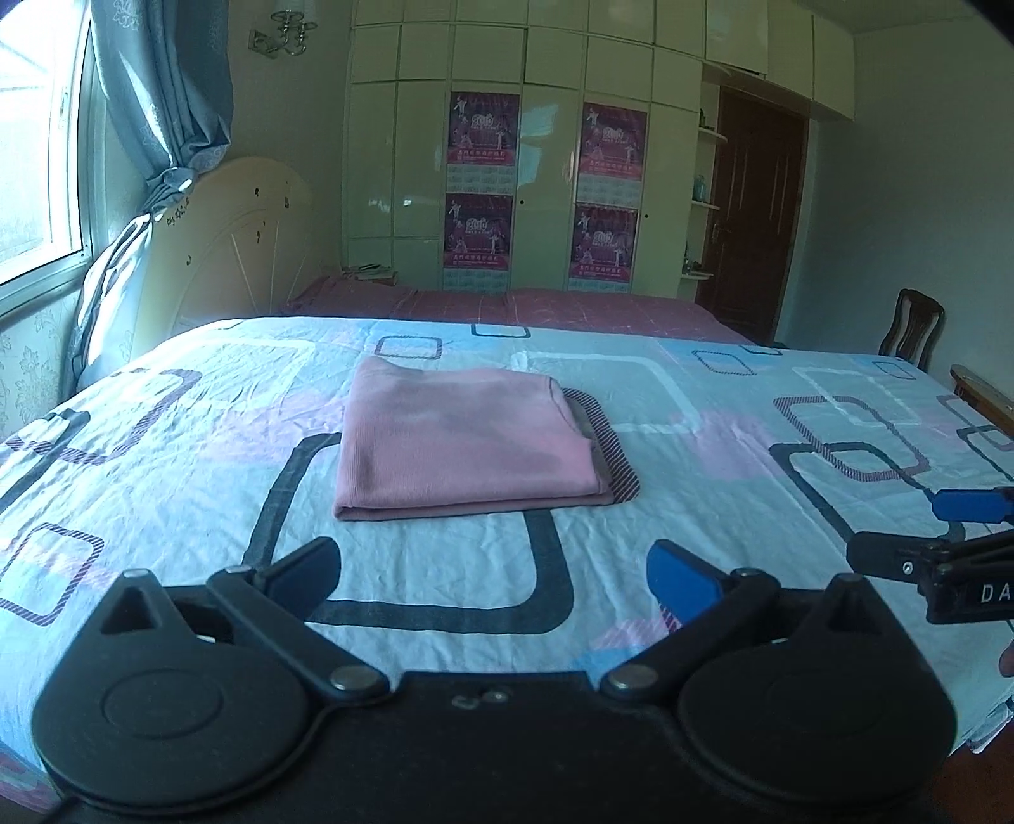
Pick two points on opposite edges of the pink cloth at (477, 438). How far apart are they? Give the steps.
True size ~ 23.6 cm
Opposite edges: (343, 438), (587, 438)
Apparent size = 587 - 343 = 244 px
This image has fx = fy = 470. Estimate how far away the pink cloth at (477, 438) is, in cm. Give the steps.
Distance from the camera = focal length * true size / apparent size = 470 * 23.6 / 244 = 45.5 cm
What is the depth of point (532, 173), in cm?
242.3
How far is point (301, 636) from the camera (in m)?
0.07
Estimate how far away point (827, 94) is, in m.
2.01
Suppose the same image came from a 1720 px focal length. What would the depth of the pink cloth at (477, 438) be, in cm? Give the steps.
Distance from the camera = focal length * true size / apparent size = 1720 * 23.6 / 244 = 166.4 cm
